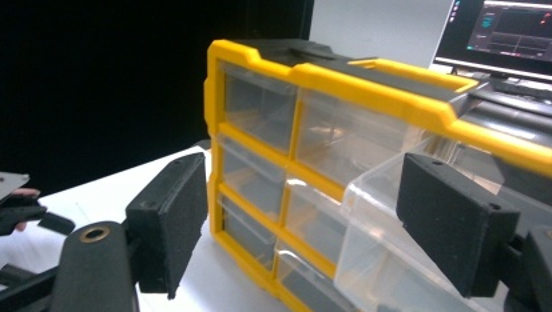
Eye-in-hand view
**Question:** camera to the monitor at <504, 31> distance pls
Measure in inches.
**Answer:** 51.2 inches

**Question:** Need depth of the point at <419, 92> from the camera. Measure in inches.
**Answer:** 8.4 inches

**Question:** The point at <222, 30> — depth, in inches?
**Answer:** 57.8 inches

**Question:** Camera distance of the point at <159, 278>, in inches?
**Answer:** 2.8 inches

